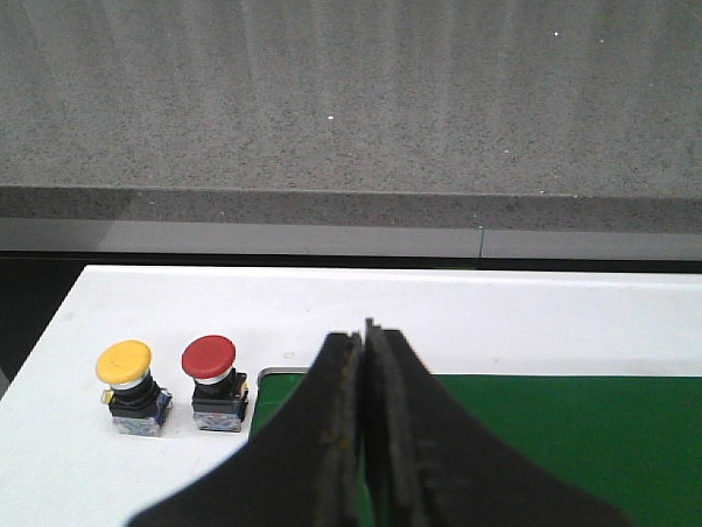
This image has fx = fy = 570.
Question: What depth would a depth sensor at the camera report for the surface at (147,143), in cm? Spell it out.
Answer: sixty-one centimetres

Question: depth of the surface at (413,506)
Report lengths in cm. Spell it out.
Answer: seven centimetres

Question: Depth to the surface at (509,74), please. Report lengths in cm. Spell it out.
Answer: seventy-three centimetres

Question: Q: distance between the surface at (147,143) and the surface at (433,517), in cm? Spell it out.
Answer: sixty-one centimetres

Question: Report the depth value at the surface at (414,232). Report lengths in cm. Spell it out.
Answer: fifty-seven centimetres

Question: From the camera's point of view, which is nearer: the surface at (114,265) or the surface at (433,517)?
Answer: the surface at (433,517)

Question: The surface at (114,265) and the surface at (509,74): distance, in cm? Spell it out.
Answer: fifty-three centimetres

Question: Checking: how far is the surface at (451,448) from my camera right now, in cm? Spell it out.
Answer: seven centimetres

